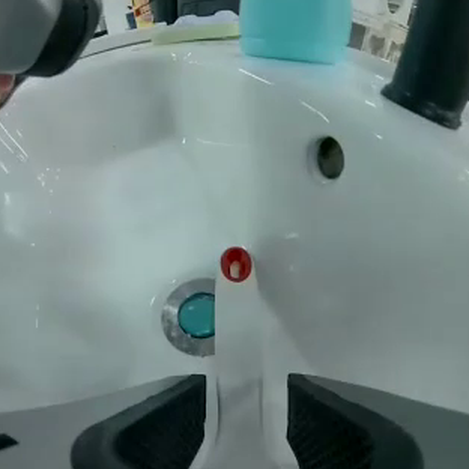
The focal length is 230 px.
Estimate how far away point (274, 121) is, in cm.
11.8
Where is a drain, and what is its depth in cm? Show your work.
Pixel: (196, 316)
Opposite edges: (187, 281), (187, 354)
Size in the image = 354 - 281 = 73 px
True size ≈ 5.4 cm
Depth = focal length × true size / size in the image = 230 × 5.4 / 73 = 17.0 cm
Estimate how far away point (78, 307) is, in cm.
16.0
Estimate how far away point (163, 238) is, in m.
0.19
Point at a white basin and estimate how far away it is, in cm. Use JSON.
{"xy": [56, 185], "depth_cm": 21.1}
